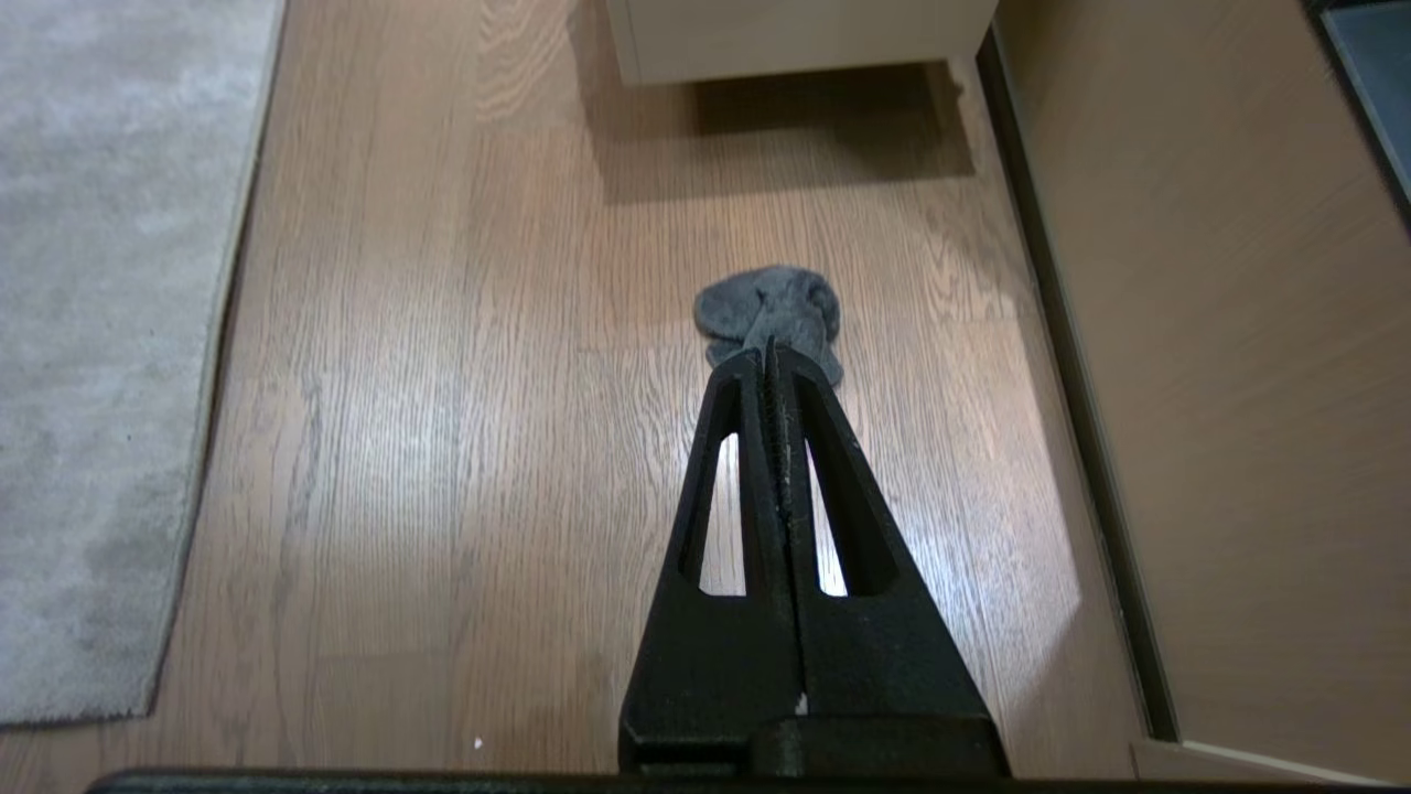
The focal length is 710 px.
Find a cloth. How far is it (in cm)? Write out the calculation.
Location: (765, 309)
Endpoints: (695, 309), (839, 329)
Size in pixels = √((839 − 695)² + (329 − 309)²) = 145 px
Real size ≈ 15.1 cm
Depth = focal length × real size ÷ size in pixels = 710 × 15.1 ÷ 145 = 73.9 cm
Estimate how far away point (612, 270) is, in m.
0.787
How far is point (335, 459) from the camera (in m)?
0.725
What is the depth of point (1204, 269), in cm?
51.0
